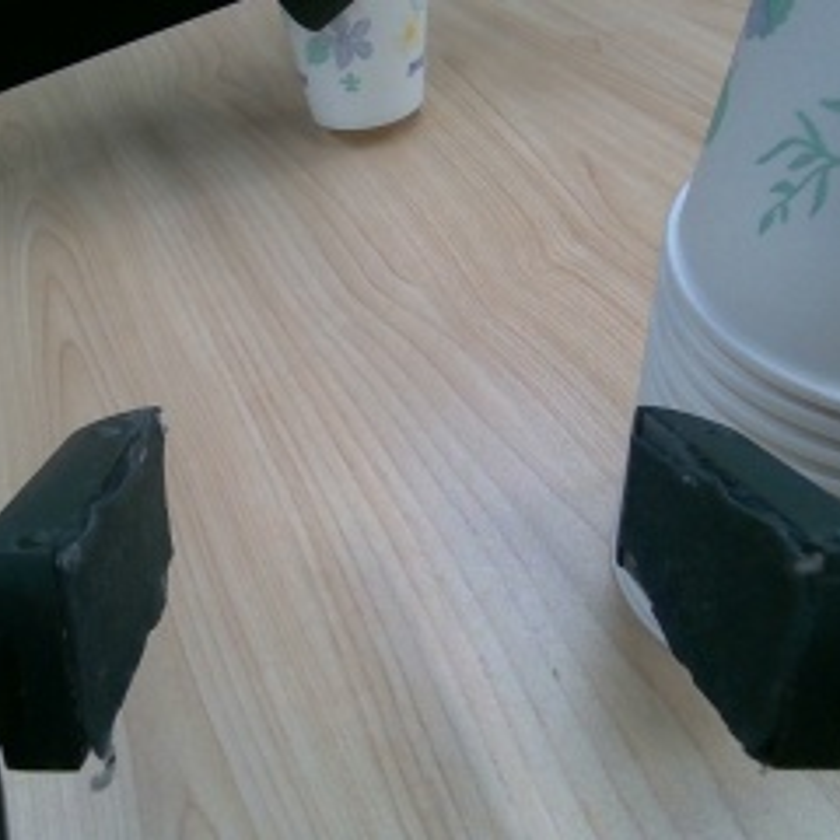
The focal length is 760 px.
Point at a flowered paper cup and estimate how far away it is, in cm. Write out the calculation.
Location: (358, 61)
Endpoints: (299, 64), (421, 64)
Size in the image = 421 − 299 = 122 px
True size ≈ 5.3 cm
Distance from the camera = focal length × true size / size in the image = 760 × 5.3 / 122 = 33.0 cm
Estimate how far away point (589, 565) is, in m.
0.202
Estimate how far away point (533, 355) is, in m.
0.252
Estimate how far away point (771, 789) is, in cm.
16.1
